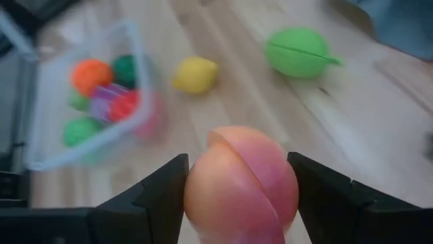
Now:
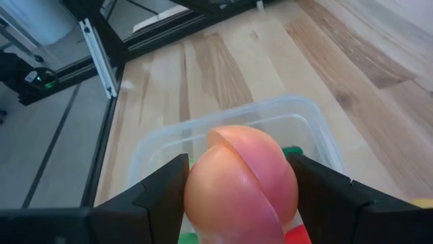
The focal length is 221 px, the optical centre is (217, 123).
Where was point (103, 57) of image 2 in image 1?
[13, 28]
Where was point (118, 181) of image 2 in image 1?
[50, 115]
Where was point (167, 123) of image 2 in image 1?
hidden
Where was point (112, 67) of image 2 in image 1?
[28, 37]
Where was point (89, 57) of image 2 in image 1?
[4, 33]
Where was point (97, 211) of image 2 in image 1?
on the gripper
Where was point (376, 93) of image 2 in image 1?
[201, 12]
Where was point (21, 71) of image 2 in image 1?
out of view
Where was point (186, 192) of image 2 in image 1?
on the gripper
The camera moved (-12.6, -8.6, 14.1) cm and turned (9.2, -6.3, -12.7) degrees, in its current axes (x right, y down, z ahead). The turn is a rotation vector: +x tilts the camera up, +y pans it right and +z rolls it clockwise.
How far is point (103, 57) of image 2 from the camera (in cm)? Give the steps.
Same point in image 1: (13, 28)
Lens distortion: small
With the camera's turn undone = (13, 28) rotated by (-9.2, 6.3, 12.7) degrees = (82, 40)
Disparity in x = 82 − 103 = -21 px
Pixels from centre = 82 − 217 = -135 px
Depth = (focal length × move right − pixels from centre × move ahead) / disparity = (221 × (-12.6) − (-135) × 14.1) / (-21) = (-2784.6 − (-1903.5)) / (-21) = -881.1 / (-21) = 42.0 cm
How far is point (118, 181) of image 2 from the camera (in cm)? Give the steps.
Same point in image 1: (50, 115)
Lens distortion: small
With the camera's turn undone = (50, 115) rotated by (-9.2, 6.3, 12.7) degrees = (88, 118)
Disparity in y = 118 − 181 = -63 px
Pixels from centre = 118 − 123 = -5 px
Depth = (focal length × move down − pixels from centre × move ahead) / disparity = (221 × (-8.6) − (-5) × 14.1) / (-63) = (-1900.6 − (-70.5)) / (-63) = -1830.1 / (-63) = 29.0 cm
